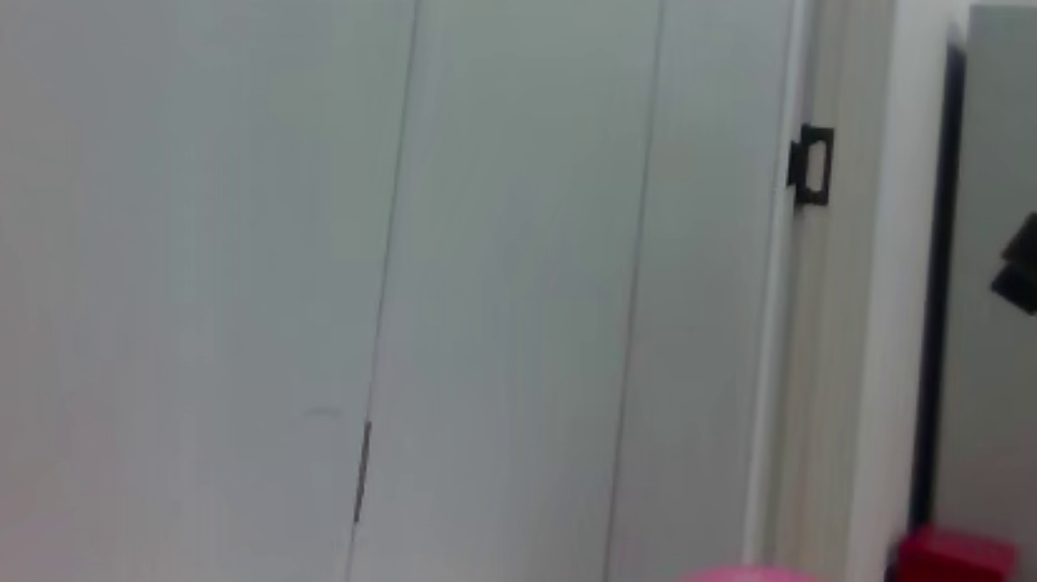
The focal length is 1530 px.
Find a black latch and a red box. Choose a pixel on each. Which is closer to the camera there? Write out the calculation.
Black latch: at (817, 136), depth ≈ 252.5 cm
Red box: at (950, 578), depth ≈ 308.7 cm
Comparison: 252.5 < 308.7
Closer to the camera: black latch
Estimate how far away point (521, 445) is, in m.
0.88
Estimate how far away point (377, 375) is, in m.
0.70
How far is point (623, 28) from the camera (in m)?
0.96
